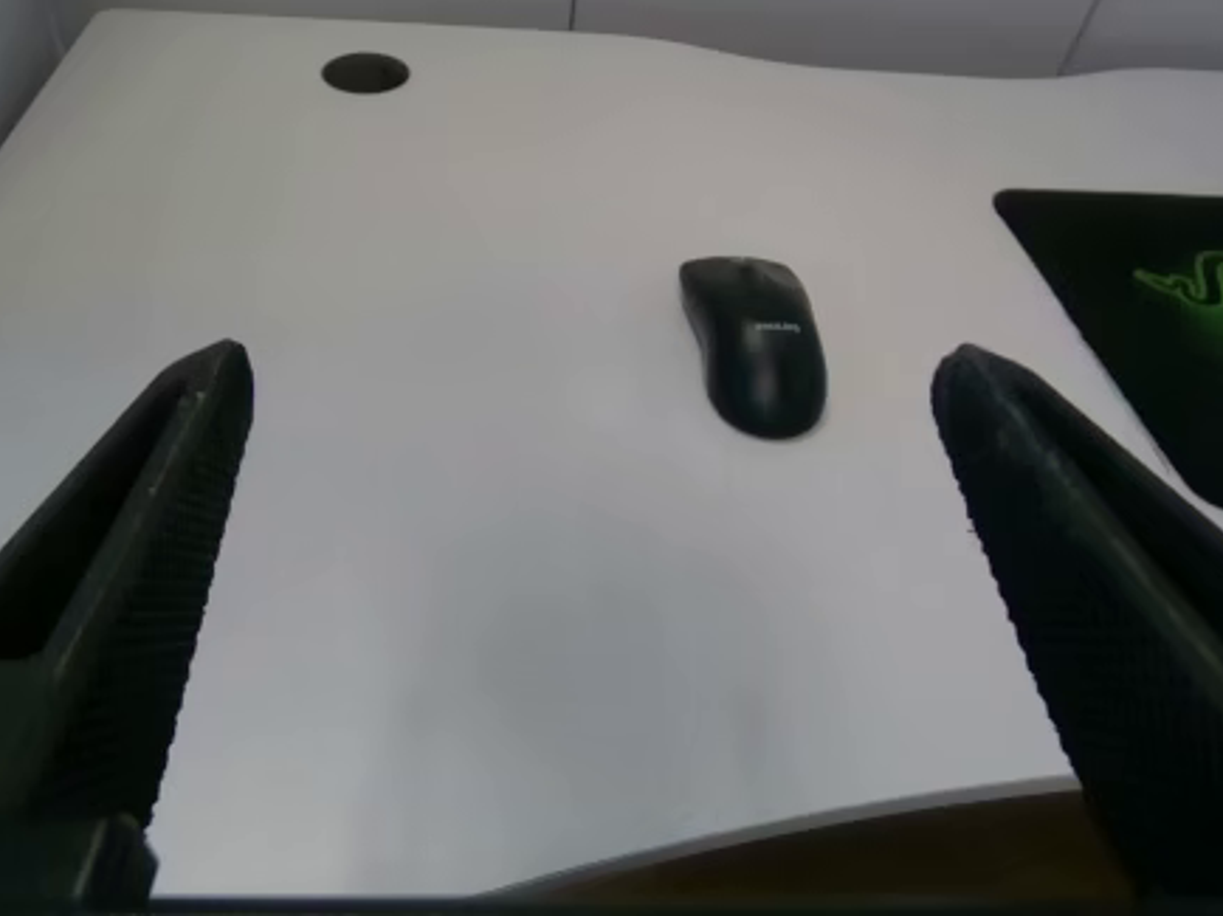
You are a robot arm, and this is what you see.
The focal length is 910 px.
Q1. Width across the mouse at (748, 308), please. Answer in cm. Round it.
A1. 5

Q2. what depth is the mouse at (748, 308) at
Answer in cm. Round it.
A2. 42

